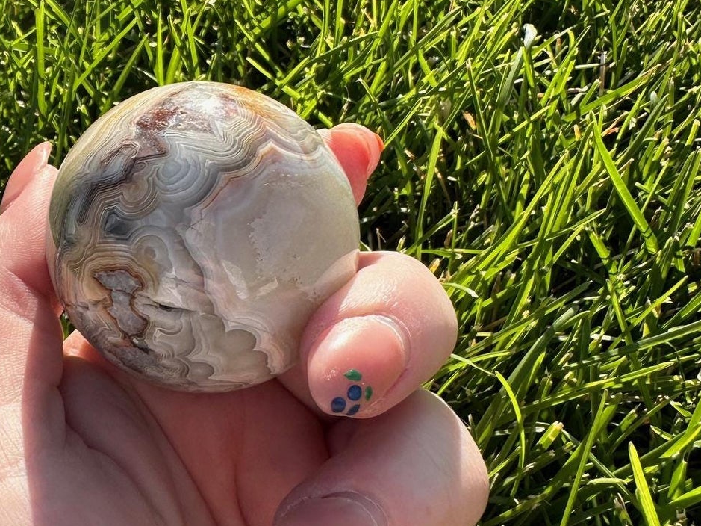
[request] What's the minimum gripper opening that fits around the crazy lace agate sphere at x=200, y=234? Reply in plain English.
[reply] The crazy lace agate sphere at x=200, y=234 is approximately 4.3 cm in width.
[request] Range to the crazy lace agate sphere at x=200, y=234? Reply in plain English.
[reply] Measured from the camera, the crazy lace agate sphere at x=200, y=234 is 25.3 cm away.
